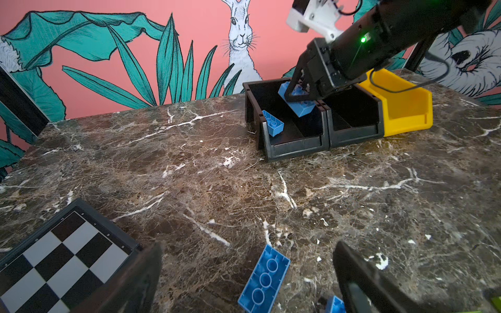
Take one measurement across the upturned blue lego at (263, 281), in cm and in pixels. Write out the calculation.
Real size ≈ 3.3 cm
Opposite edges: (251, 275), (279, 289)
Size in pixels = √((279 − 251)² + (289 − 275)²) = 31 px
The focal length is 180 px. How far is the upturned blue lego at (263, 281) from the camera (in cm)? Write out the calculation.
Distance = focal length × real size / size in pixels = 180 × 3.3 / 31 = 19.2 cm
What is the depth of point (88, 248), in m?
0.20
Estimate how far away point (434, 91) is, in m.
0.52
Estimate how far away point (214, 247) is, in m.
0.24
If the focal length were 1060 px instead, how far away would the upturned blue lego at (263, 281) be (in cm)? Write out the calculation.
Distance = focal length × real size / size in pixels = 1060 × 3.3 / 31 = 112.8 cm
